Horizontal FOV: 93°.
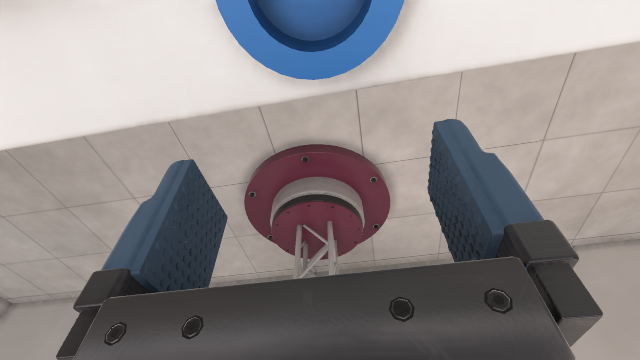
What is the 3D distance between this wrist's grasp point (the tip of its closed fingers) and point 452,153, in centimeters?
5.6

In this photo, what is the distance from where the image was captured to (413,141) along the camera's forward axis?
3.352 feet

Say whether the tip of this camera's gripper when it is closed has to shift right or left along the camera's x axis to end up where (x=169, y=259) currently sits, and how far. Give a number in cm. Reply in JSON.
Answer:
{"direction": "left", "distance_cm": 4.8}

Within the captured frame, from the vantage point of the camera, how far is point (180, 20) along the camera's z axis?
0.099m

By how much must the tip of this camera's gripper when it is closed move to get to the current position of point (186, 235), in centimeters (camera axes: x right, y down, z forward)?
(-4.7, 2.2, -2.0)

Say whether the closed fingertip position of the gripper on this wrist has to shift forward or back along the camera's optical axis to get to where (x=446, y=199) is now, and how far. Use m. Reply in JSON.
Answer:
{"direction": "back", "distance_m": 0.023}

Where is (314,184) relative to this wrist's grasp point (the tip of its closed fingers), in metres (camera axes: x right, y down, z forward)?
(-0.017, 0.017, 0.902)

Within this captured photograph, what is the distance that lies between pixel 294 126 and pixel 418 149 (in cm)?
43.0

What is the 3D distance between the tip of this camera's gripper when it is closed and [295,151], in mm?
888

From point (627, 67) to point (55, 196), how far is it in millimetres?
1962

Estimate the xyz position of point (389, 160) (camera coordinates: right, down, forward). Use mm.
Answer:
(245, -69, 1075)

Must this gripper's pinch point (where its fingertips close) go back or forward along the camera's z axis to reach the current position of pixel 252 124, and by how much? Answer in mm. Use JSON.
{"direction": "forward", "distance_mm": 844}

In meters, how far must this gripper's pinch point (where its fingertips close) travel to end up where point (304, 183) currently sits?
0.915

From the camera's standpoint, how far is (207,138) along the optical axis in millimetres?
1010

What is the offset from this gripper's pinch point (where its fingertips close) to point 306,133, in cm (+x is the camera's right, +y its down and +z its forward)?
(-4.3, -15.1, 86.8)

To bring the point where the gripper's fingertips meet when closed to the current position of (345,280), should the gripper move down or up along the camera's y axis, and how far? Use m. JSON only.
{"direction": "down", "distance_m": 0.023}

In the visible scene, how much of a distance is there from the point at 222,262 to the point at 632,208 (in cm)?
179.5

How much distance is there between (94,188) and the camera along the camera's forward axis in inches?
45.59

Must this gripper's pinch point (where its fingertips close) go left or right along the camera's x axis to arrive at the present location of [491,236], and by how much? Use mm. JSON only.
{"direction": "right", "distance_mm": 44}

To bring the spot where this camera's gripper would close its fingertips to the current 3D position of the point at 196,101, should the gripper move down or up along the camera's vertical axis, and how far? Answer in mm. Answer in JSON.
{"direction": "up", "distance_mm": 29}
